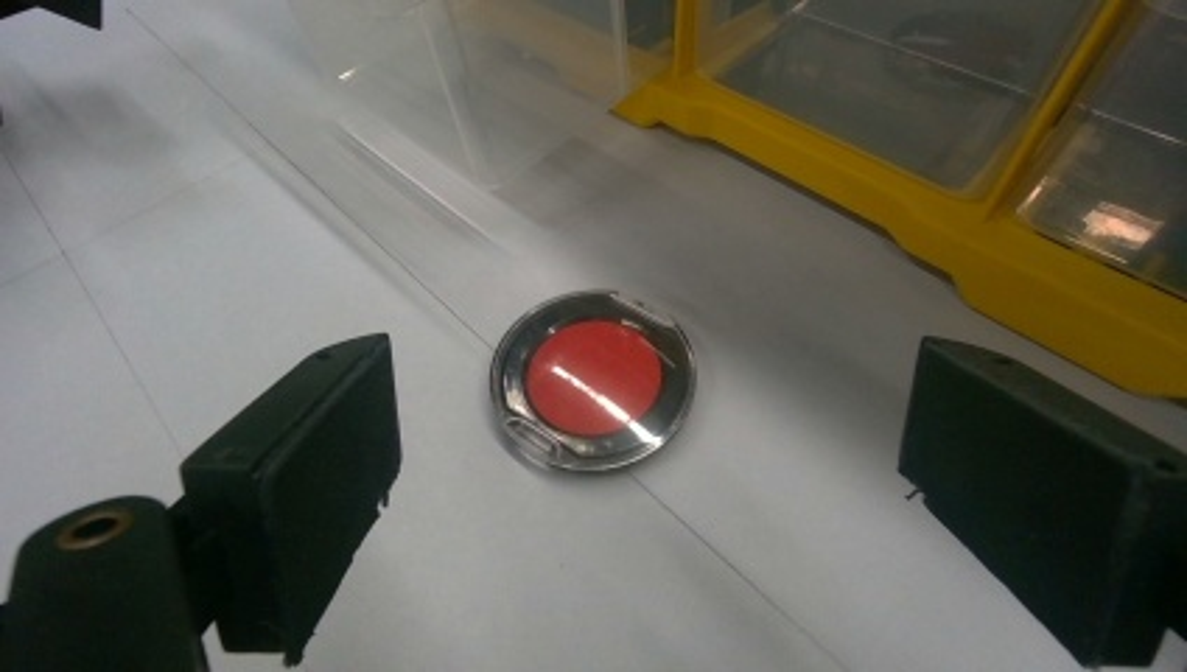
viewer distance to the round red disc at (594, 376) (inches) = 7.2
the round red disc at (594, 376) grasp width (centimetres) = 4.0
